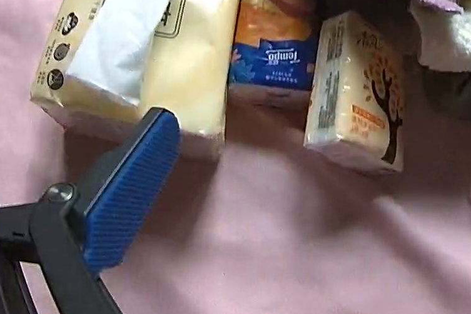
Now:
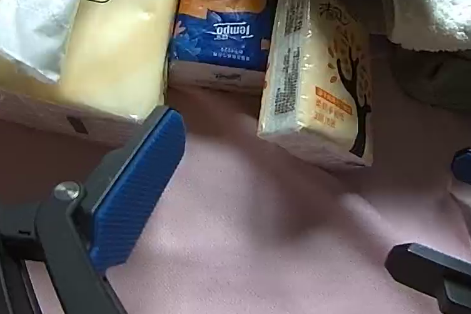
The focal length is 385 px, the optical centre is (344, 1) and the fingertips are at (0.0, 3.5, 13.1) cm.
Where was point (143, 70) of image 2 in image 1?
[209, 93]
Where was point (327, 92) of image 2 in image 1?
[362, 109]
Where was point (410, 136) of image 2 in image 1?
[438, 145]
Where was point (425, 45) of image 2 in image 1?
[448, 67]
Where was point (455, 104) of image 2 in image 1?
out of view
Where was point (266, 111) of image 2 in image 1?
[311, 125]
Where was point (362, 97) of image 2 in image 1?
[394, 112]
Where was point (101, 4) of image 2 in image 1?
[170, 39]
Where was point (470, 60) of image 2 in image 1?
out of view
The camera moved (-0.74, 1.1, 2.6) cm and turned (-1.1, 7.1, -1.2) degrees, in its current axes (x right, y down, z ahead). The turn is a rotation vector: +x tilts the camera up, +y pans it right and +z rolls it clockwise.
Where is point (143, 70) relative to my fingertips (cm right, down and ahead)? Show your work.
In image 1: (209, 93)
Lens distortion: too large to triangulate
Depth by eye ~ 11.5 cm
Right of the camera ~ -6.7 cm
Down from the camera ~ 2.3 cm
Offset = (right, down, depth) - fingertips = (-6.7, 2.3, 11.5) - (0.0, 3.5, 13.1) = (-6.7, -1.2, -1.6) cm
Would closing now pinch that exact spot? no
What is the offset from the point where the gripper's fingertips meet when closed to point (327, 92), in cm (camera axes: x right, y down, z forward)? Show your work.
In image 1: (362, 109)
Lens distortion: small
With the camera's turn undone = (362, 109) rotated by (1.1, -7.1, 1.2) degrees = (312, 101)
Shift in x = 312 - 327 = -15 px
Pixels from centre = 312 - 344 = -32 px
Depth = (focal length * move right - pixels from centre * move ahead) / shift = (385 * (-0.74) - (-32) * 2.6) / (-15) = (-284.9 - (-83.2)) / (-15) = -201.7 / (-15) = 13.4 cm
Right of the camera = (x - centre x) * depth / focal length = (327 - 344) * 13.4 / 385 = -0.6 cm
Down from the camera = (y - centre y) * depth / focal length = (92 - 1) * 13.4 / 385 = 3.2 cm
Offset = (right, down, depth) - fingertips = (-0.6, 3.2, 13.4) - (0.0, 3.5, 13.1) = (-0.6, -0.3, 0.3) cm
Would closing now pinch that exact spot? yes
